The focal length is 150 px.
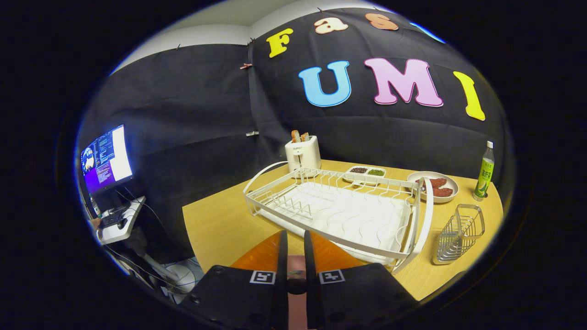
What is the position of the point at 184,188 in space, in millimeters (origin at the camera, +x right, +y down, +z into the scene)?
(-710, 121, 742)

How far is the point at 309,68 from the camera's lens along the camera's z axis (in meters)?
0.672

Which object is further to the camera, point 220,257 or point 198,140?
point 198,140

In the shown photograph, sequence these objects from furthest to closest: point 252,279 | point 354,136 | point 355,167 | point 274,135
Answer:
point 274,135, point 354,136, point 355,167, point 252,279

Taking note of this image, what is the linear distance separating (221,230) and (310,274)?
35.0 centimetres

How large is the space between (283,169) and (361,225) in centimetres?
56.5

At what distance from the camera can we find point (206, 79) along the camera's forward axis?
26.70 inches

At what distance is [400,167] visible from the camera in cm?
61.7

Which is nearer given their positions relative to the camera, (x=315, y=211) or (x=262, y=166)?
(x=315, y=211)

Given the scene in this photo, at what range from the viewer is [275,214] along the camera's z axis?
30.0 centimetres

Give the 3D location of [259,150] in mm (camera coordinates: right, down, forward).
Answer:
(-281, -174, 1064)

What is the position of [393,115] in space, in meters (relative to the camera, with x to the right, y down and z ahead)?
(0.439, -0.296, 0.542)

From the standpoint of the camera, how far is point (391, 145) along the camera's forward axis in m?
0.609

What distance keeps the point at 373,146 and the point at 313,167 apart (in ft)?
1.131

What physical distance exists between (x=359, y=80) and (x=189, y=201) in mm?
1264

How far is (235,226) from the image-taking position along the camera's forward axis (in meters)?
0.348

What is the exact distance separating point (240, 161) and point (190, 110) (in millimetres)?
540

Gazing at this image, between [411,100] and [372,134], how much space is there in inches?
11.55

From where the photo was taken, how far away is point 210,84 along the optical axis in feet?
2.350

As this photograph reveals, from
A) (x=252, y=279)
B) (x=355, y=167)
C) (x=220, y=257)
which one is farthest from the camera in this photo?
(x=355, y=167)

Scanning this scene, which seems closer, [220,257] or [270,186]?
[220,257]

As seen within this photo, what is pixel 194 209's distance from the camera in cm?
45.9

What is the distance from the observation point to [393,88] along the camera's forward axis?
477 millimetres
